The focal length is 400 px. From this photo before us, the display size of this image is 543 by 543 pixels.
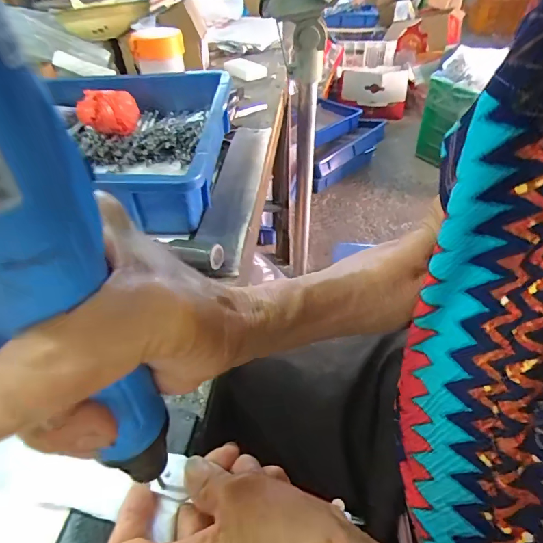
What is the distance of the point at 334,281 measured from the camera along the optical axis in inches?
8.29

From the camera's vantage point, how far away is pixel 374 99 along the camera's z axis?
2.415 meters

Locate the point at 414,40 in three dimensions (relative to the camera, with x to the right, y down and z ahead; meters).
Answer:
(0.883, -1.429, 2.472)

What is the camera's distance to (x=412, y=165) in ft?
6.371

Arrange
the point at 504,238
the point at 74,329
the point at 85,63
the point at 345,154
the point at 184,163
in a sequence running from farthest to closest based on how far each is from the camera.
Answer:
1. the point at 345,154
2. the point at 85,63
3. the point at 184,163
4. the point at 504,238
5. the point at 74,329

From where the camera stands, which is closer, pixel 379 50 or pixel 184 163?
pixel 184 163

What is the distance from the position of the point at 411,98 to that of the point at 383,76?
23.8 cm

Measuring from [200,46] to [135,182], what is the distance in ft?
2.292

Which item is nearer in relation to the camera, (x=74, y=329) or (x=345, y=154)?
(x=74, y=329)

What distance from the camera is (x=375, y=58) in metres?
2.533

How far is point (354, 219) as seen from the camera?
1.637 meters

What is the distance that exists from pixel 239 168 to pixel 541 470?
45.2 centimetres

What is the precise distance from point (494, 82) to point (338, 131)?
1887mm

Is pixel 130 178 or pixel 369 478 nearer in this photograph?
pixel 369 478

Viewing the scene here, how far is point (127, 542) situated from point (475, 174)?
23.3 centimetres

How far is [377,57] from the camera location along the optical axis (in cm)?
251.4

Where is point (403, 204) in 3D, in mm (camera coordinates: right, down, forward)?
(574, -291, 1740)

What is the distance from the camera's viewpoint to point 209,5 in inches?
60.57

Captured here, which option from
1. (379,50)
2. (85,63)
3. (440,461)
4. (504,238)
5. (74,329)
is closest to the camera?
(74,329)

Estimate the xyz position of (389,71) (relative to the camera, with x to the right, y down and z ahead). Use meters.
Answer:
(0.695, -1.178, 2.350)

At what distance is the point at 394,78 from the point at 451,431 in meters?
2.569

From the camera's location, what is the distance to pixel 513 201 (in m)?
0.185

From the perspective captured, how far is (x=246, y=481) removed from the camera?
0.178 m
